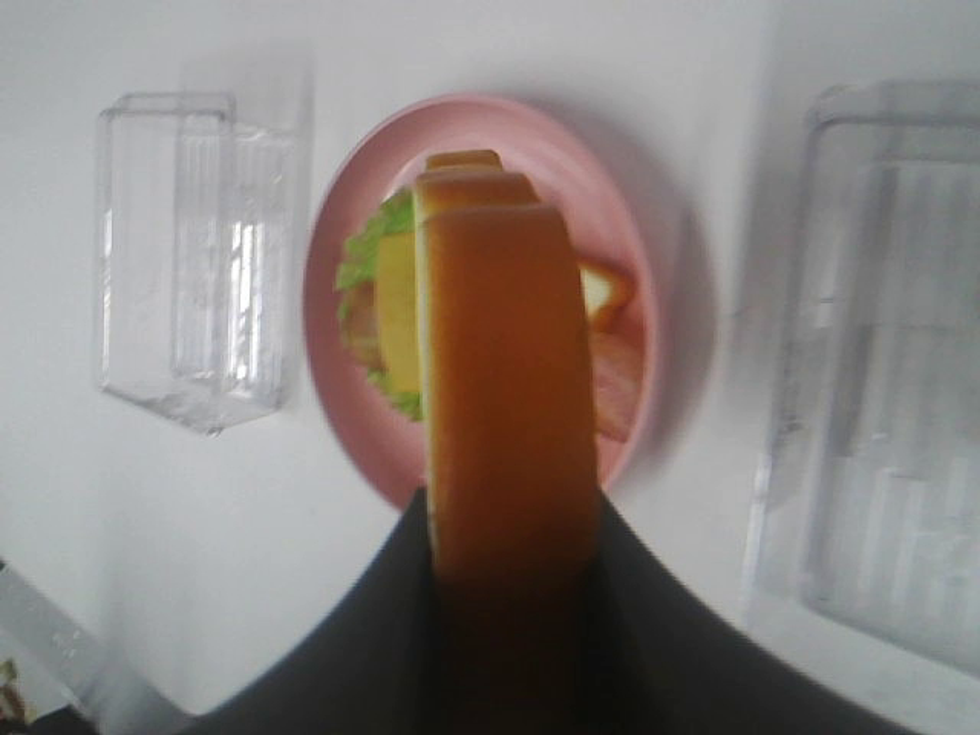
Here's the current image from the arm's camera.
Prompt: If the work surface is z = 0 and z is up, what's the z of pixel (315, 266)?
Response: around 3.0 cm

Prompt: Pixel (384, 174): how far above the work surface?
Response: around 1.8 cm

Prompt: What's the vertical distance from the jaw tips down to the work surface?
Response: around 20.7 cm

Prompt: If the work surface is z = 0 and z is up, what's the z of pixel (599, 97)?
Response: around 0.0 cm

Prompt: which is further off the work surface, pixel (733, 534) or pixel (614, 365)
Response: pixel (614, 365)

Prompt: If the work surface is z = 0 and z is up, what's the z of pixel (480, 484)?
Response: around 23.8 cm

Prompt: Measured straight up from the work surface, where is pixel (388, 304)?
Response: around 3.5 cm

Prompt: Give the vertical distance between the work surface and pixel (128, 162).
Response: around 1.8 cm

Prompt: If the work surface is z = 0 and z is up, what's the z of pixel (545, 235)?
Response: around 22.6 cm

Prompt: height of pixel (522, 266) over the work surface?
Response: around 23.1 cm

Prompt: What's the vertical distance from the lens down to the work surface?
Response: around 30.2 cm

